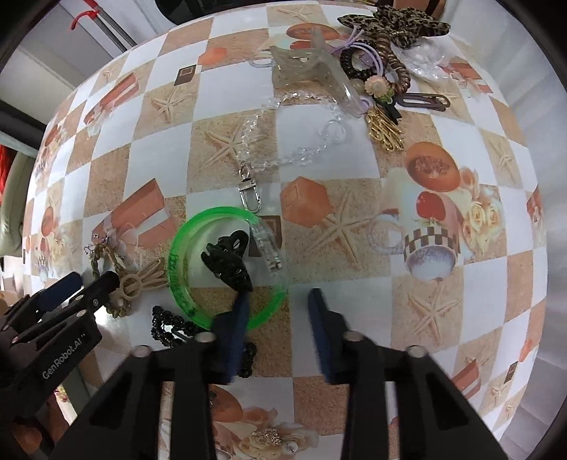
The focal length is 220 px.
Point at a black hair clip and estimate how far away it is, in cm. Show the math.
Location: (223, 259)
Edge pixels: (224, 236), (227, 285)
Size in the image = sqrt((227 - 224)^2 + (285 - 236)^2) = 49 px
Physical size: about 2.8 cm
Depth = focal length * physical size / size in the image = 220 * 2.8 / 49 = 12.6 cm
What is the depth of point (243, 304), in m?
0.106
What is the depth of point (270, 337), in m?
0.129
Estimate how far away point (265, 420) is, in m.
0.123
